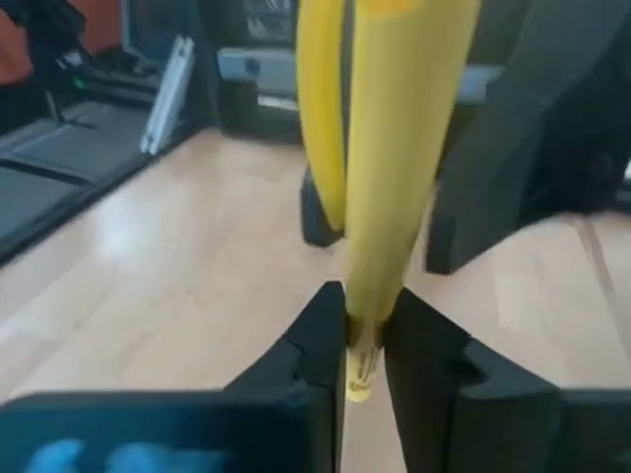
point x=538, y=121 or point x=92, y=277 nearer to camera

The nearer one is point x=538, y=121.

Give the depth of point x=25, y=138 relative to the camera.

Somewhere near 206.0 cm.

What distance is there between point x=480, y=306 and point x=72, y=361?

About 28.9 cm apart.

